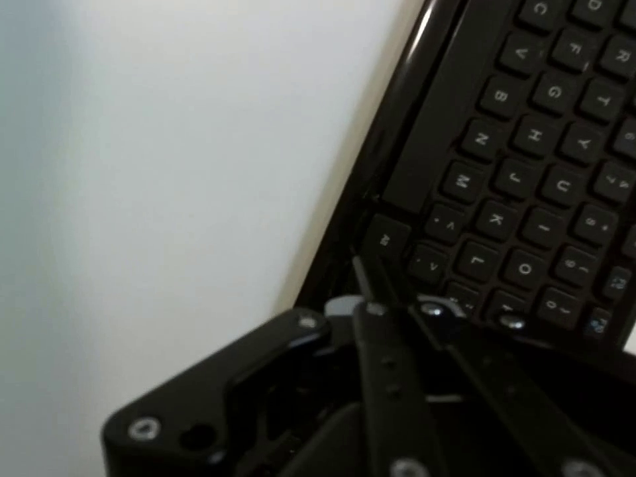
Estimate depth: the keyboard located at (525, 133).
8 inches
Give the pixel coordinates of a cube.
Cube not visible
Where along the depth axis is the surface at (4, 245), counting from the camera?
8 inches
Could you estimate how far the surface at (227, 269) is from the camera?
8 inches
